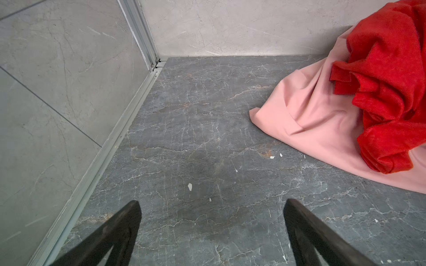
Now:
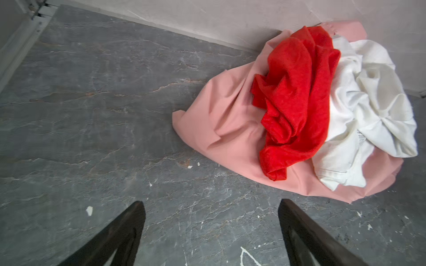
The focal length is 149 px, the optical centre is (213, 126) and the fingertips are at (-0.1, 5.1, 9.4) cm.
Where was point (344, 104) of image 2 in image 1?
out of view
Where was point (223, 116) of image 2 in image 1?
[302, 106]
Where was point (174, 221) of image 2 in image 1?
[264, 207]
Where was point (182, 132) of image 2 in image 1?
[262, 123]
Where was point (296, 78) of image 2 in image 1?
[394, 39]
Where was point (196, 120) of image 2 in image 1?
[274, 111]
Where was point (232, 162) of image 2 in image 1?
[322, 152]
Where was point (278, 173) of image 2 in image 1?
[396, 158]
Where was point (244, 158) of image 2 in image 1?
[337, 148]
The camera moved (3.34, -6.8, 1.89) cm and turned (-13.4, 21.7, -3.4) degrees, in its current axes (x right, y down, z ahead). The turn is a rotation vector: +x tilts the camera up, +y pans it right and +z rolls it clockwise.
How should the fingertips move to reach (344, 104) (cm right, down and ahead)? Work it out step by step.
Match in image 1: out of view, so can't triangulate
Estimated depth ≈ 22.6 cm
Right of the camera = (x − centre x) × depth ÷ focal length = (344 − 213) × 22.6 ÷ 149 = 19.9 cm
Down from the camera = (y − centre y) × depth ÷ focal length = (104 − 126) × 22.6 ÷ 149 = -3.3 cm
Offset = (right, down, depth) − fingertips = (19.9, -3.3, 22.6) − (-0.1, 5.1, 9.4) = (20.0, -8.4, 13.2) cm
Between the fingers? no
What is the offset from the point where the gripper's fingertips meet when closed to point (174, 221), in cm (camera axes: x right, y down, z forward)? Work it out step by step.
Match in image 1: (264, 207)
Lens distortion: small
Corrected for the turn = (264, 207) rotated by (13.4, -21.7, 3.4) degrees = (200, 164)
Shift in y = 164 − 221 = -57 px
Pixels from centre = 164 − 126 = 38 px
Depth = (focal length × move down − pixels from centre × move ahead) ÷ shift = (149 × (-6.8) − 38 × 1.89) ÷ (-57) = (-1013.2 − 71.82) ÷ (-57) = -1085.02 ÷ (-57) = 19.0 cm
Right of the camera ≈ -4.9 cm
Down from the camera ≈ 11.4 cm
Offset = (right, down, depth) − fingertips = (-4.9, 11.4, 19.0) − (-0.1, 5.1, 9.4) = (-4.8, 6.3, 9.6) cm
Between the fingers? no
